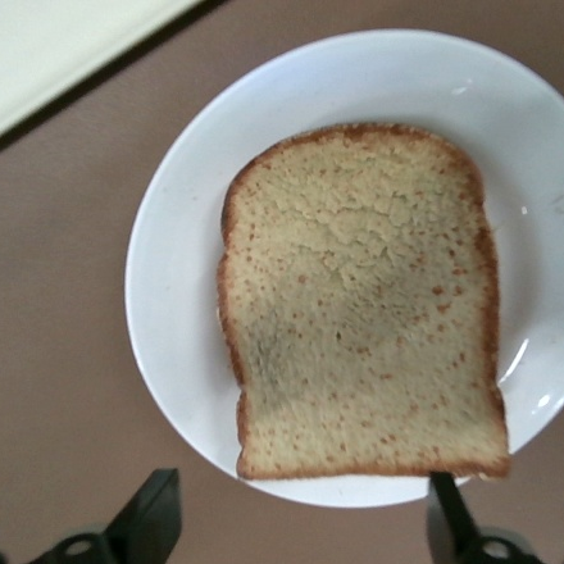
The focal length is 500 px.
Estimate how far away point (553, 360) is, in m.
0.252
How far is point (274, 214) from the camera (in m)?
0.191
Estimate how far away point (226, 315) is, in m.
0.202
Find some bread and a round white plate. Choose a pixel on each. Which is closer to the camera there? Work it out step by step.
Bread: at (358, 291), depth ~ 19.4 cm
Round white plate: at (551, 208), depth ~ 22.4 cm
Depths: 19.4 < 22.4
Closer to the camera: bread
